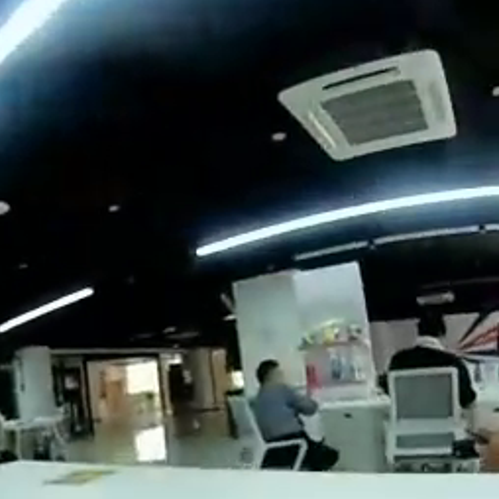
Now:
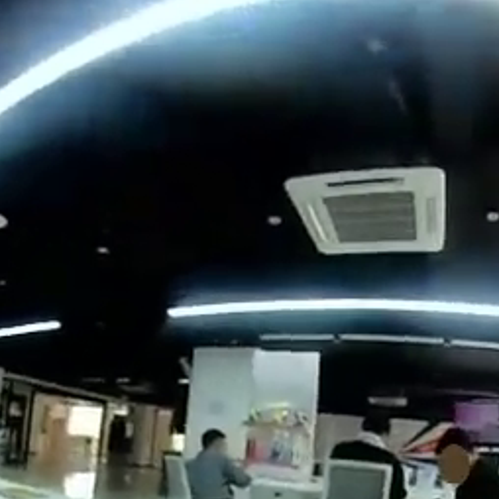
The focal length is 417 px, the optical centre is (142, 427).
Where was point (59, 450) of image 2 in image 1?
[123, 411]
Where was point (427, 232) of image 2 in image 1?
[436, 119]
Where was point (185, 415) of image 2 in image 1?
[238, 351]
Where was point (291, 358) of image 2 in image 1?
[331, 272]
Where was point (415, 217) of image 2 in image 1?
[420, 105]
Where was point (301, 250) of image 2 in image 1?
[313, 161]
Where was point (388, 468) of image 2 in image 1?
[453, 371]
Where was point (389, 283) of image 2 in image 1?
[412, 178]
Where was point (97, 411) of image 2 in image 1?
[151, 365]
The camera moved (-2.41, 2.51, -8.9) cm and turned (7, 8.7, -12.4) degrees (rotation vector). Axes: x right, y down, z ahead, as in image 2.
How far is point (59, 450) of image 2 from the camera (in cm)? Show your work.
In image 1: (123, 411)
Lens distortion: small
Without the rotation = (123, 411) rotated by (-7, -8.7, 12.4) degrees = (57, 451)
Parallax in x = 57 - 59 = -2 px, too small to triangulate
Depth ≈ 475.1 cm
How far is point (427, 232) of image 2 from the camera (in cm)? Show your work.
In image 1: (436, 119)
Lens distortion: too large to triangulate
Depth ≈ 194.5 cm
